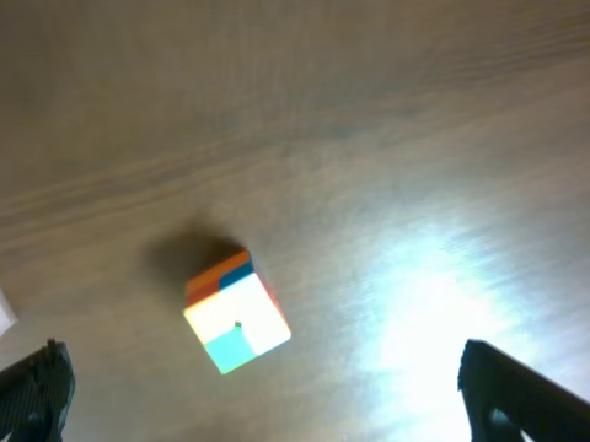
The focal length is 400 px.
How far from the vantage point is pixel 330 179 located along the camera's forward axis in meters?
0.289

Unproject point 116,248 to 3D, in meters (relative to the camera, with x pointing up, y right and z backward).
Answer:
(-0.019, -0.124, -0.266)

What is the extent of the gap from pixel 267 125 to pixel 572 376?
0.344 m

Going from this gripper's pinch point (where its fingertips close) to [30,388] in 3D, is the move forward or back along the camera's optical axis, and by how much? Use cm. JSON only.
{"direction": "back", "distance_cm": 2.0}

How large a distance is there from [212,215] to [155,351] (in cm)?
11.1

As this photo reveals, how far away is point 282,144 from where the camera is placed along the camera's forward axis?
10.88 inches

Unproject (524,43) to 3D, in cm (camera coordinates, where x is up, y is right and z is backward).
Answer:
(12.7, 16.3, -29.9)

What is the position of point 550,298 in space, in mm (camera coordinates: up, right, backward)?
(-65, 210, -350)

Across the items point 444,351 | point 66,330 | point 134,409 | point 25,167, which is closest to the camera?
point 25,167

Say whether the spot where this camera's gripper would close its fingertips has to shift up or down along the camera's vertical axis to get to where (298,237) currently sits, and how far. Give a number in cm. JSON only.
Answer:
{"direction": "up", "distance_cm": 2.2}

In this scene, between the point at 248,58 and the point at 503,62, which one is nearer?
the point at 248,58

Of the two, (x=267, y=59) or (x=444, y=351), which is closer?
(x=267, y=59)

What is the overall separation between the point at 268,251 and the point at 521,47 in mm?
233

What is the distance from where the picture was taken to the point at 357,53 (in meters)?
0.275

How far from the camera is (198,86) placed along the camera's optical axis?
0.842ft

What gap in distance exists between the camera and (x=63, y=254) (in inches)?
10.20

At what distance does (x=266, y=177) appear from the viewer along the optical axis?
27.9 centimetres

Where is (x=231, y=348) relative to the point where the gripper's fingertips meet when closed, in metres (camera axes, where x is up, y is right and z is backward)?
(-0.044, -0.030, -0.150)

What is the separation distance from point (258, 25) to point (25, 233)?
20.9 cm

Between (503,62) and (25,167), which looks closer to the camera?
(25,167)

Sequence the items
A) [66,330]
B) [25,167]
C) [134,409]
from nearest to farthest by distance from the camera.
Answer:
1. [25,167]
2. [66,330]
3. [134,409]

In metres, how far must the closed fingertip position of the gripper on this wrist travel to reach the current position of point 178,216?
0.194

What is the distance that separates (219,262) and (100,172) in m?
0.102

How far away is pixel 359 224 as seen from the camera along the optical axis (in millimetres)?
300

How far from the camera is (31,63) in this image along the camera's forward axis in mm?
232

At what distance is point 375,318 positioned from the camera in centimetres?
31.9

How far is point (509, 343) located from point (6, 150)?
16.10 inches
